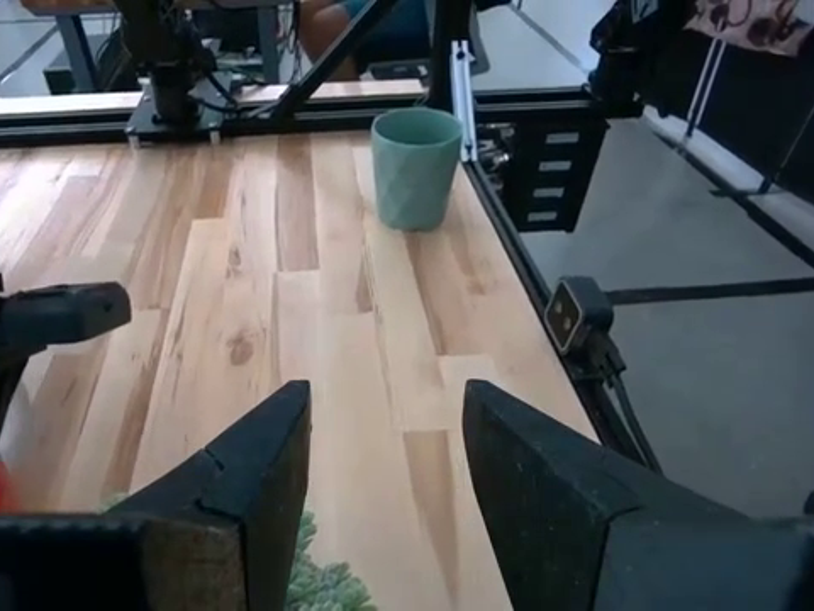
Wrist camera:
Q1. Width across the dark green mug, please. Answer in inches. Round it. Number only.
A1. 3

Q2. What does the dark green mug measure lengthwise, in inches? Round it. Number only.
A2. 5

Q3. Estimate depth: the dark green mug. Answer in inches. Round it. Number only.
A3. 20

